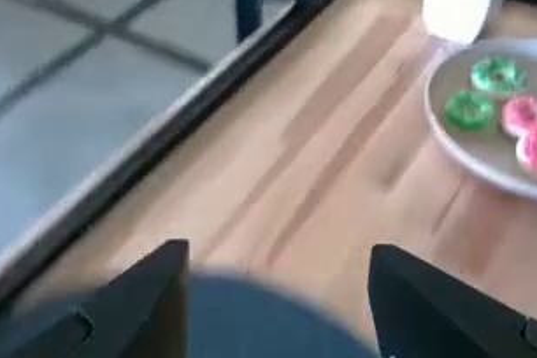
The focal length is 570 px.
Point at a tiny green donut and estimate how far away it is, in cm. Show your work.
Location: (471, 109)
Edges: (446, 111), (495, 111)
Size in the image = 495 − 446 = 49 px
Real size ≈ 4.3 cm
Depth = focal length × real size ÷ size in the image = 570 × 4.3 ÷ 49 = 50.0 cm
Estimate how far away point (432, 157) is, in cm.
49.9
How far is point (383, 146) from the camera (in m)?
0.513
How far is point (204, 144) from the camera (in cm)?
53.2
